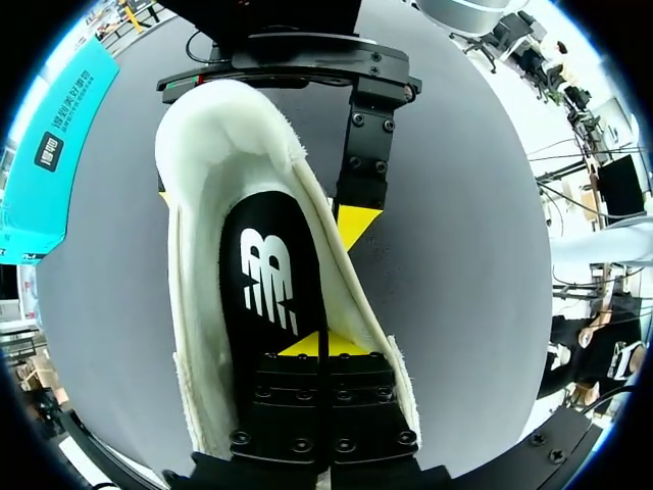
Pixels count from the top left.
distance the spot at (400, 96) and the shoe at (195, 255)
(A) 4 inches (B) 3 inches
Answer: A
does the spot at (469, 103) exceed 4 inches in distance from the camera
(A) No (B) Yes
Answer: B
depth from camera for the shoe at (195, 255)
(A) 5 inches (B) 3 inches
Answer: B
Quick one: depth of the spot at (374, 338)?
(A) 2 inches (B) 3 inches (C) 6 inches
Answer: B
